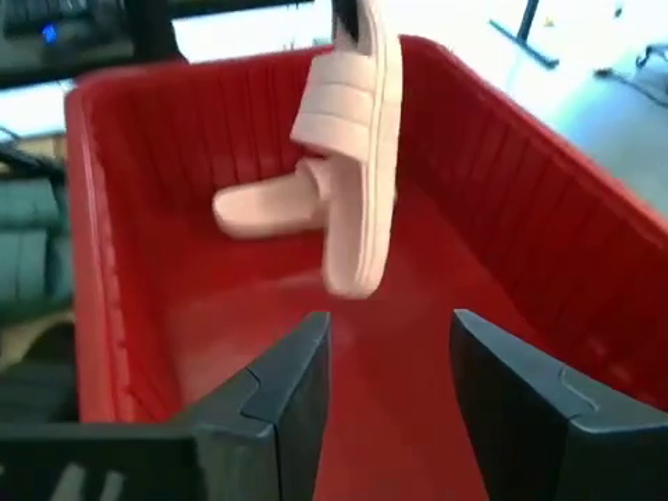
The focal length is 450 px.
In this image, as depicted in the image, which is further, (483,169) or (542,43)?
(542,43)

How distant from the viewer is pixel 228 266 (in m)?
0.54

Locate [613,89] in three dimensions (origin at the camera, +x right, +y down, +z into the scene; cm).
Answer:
(179.6, -103.5, 281.3)

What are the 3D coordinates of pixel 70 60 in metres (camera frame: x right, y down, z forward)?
(-0.470, -0.339, 0.818)

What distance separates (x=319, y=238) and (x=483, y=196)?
0.672 ft

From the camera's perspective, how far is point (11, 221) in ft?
1.79

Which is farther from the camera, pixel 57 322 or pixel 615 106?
pixel 615 106

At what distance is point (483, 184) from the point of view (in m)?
0.52

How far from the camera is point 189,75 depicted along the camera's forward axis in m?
0.50

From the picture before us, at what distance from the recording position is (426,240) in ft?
1.89

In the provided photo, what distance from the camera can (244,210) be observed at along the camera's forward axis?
1.839 feet

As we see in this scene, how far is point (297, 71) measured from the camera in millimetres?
541

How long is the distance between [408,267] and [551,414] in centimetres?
48.9

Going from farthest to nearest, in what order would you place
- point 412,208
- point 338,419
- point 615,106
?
point 615,106
point 412,208
point 338,419

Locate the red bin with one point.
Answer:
(596,265)

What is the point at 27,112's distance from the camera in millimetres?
795

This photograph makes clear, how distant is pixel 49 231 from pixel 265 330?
0.30 meters

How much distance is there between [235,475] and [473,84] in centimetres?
52.6
